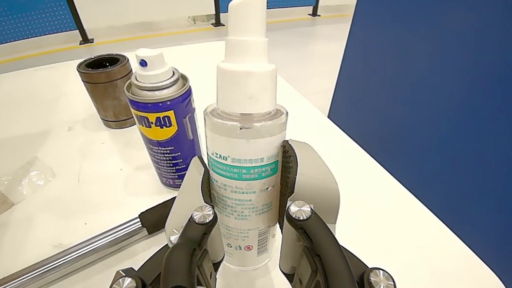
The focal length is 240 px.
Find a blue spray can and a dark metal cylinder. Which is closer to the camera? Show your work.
Blue spray can: pixel (161, 122), depth ~ 16.3 cm
Dark metal cylinder: pixel (105, 90), depth ~ 24.1 cm
Depths: 16.3 < 24.1
Closer: blue spray can
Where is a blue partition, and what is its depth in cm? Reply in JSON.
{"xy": [459, 122], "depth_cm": 42.9}
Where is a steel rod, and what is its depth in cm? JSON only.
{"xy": [70, 258], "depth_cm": 15.6}
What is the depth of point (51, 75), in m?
0.360
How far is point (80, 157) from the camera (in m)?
0.238
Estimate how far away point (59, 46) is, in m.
2.032
